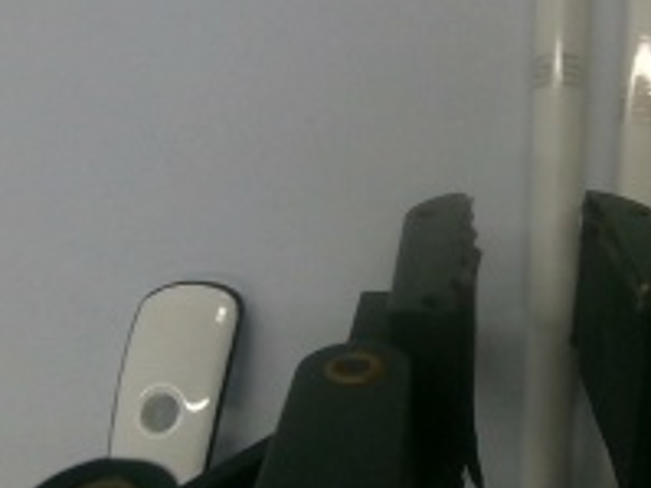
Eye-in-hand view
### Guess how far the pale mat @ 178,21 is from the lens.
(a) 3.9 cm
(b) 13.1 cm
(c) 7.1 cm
(b) 13.1 cm

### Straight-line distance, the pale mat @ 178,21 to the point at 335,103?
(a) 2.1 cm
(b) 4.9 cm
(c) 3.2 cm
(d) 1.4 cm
(c) 3.2 cm

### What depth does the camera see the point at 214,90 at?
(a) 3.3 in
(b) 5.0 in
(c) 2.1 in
(b) 5.0 in

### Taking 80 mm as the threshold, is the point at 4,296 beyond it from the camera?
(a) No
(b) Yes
(b) Yes

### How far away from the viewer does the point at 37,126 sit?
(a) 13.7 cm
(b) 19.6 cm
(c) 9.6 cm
(a) 13.7 cm

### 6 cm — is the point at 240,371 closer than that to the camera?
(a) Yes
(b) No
(b) No

